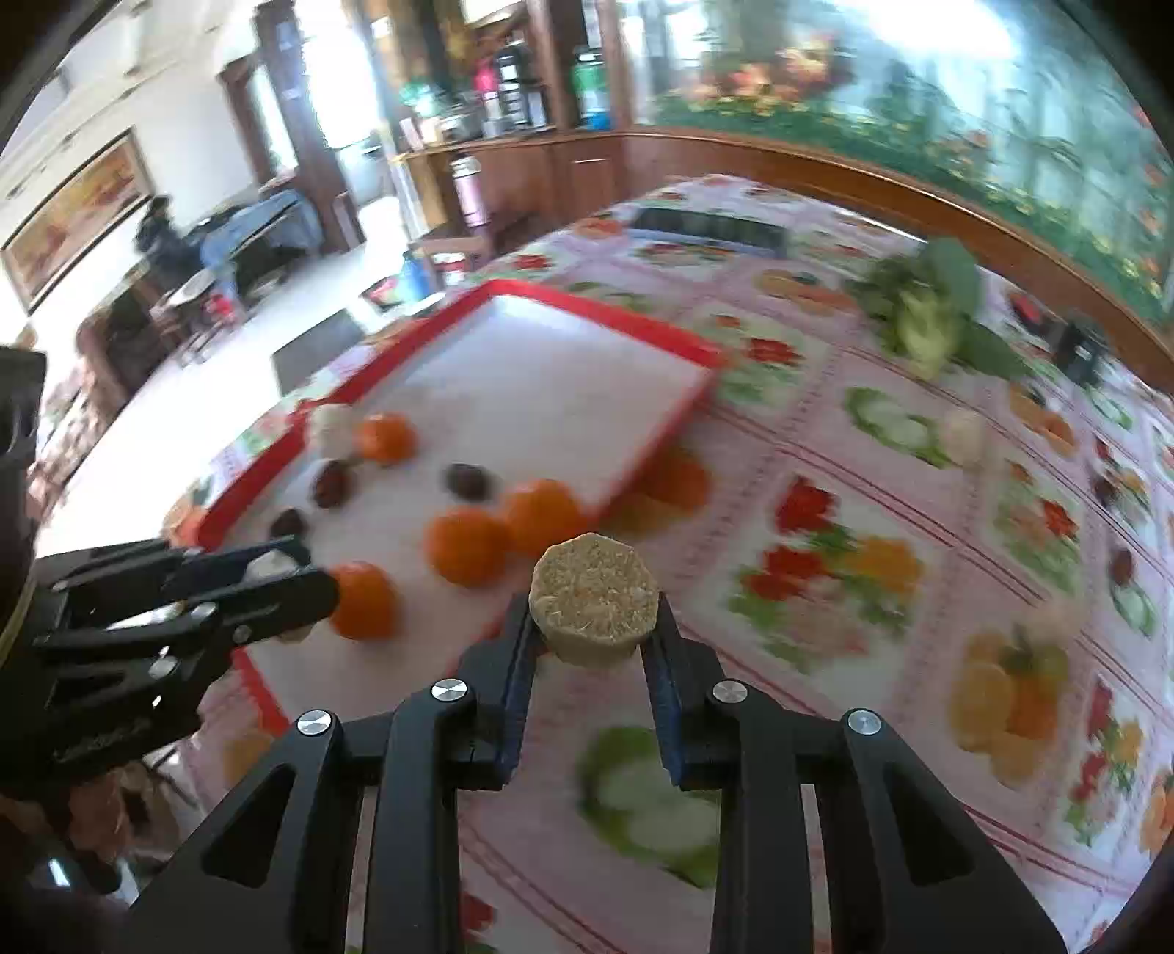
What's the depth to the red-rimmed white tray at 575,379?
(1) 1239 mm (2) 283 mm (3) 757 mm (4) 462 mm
2
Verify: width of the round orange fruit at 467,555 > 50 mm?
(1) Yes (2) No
2
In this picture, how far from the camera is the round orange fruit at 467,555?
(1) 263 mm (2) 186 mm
2
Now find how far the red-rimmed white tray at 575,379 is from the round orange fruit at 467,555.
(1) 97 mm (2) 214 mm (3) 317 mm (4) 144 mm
4
